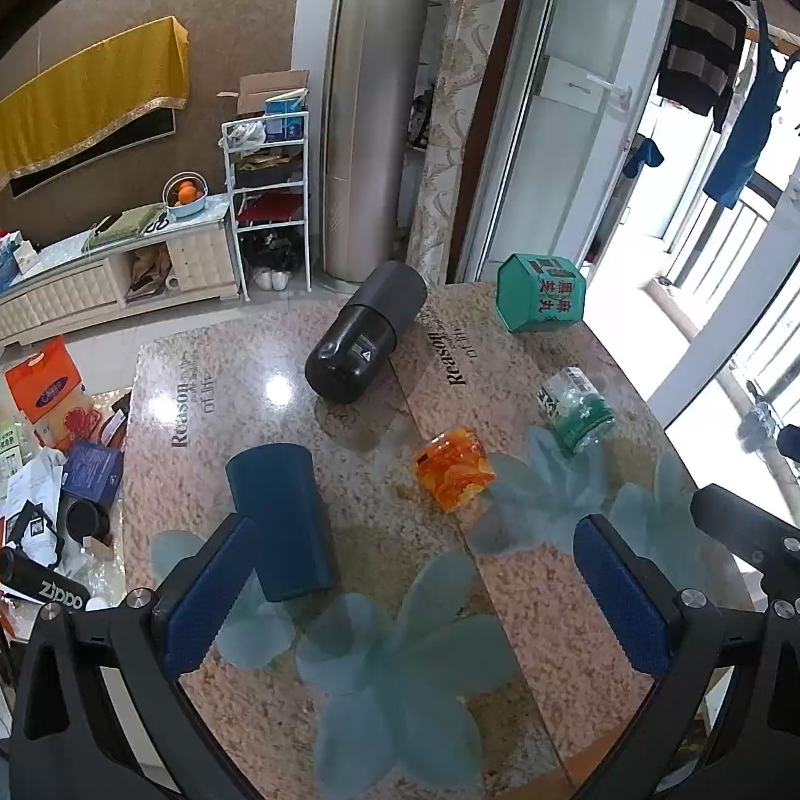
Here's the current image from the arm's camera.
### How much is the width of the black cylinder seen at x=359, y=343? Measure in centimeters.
Looks like 6.8 cm.

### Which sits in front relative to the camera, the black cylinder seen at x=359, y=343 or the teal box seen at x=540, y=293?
I'd say the black cylinder.

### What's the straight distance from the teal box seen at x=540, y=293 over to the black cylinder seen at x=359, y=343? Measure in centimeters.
~23.3 cm

